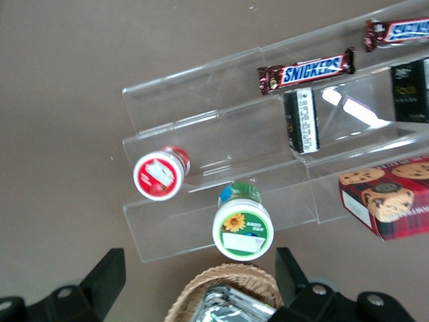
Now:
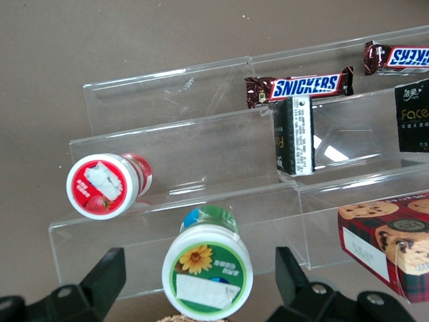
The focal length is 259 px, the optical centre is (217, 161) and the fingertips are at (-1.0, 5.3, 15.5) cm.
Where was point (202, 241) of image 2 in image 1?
[237, 211]
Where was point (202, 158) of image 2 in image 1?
[227, 143]
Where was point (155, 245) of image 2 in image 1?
[200, 213]
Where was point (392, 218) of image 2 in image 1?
[376, 182]
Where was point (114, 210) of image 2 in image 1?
[169, 193]
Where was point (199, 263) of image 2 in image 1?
[237, 225]
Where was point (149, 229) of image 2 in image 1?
[195, 202]
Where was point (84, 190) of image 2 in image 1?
[147, 180]
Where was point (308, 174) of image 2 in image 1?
[314, 151]
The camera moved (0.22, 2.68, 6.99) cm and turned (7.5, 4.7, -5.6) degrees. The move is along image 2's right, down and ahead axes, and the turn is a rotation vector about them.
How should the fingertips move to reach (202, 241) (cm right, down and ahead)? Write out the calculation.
Same point in image 1: (237, 211)
Lens distortion: small
Without the rotation = (237, 211) rotated by (-7.5, -4.7, 5.6) degrees = (209, 248)
Disparity in x = 209 - 202 = 7 px, too small to triangulate
Depth ≈ 15.0 cm
Right of the camera = (x - centre x) · depth / focal length = (202 - 217) · 15.0 / 259 = -0.9 cm
Down from the camera = (y - centre y) · depth / focal length = (241 - 161) · 15.0 / 259 = 4.6 cm
Offset = (right, down, depth) - fingertips = (-0.9, 4.6, 15.0) - (-1.0, 5.3, 15.5) = (0.1, -0.7, -0.5) cm
Between the fingers? yes
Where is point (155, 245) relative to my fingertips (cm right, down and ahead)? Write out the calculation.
Same point in image 1: (200, 213)
Lens distortion: small
Without the rotation = (200, 213) rotated by (-7.5, -4.7, 5.6) degrees = (171, 247)
Disparity in x = 171 - 155 = 16 px
Pixels from centre = 171 - 217 = -46 px
Depth = (focal length · move right - pixels from centre · move ahead) / disparity = (259 · 0.22 - (-46) · 6.99) / 16 = (56.98 - (-321.54)) / 16 = 378.52 / 16 = 23.7 cm
Right of the camera = (x - centre x) · depth / focal length = (155 - 217) · 23.7 / 259 = -5.7 cm
Down from the camera = (y - centre y) · depth / focal length = (245 - 161) · 23.7 / 259 = 7.7 cm
Offset = (right, down, depth) - fingertips = (-5.7, 7.7, 23.7) - (-1.0, 5.3, 15.5) = (-4.7, 2.4, 8.2) cm
Between the fingers? no
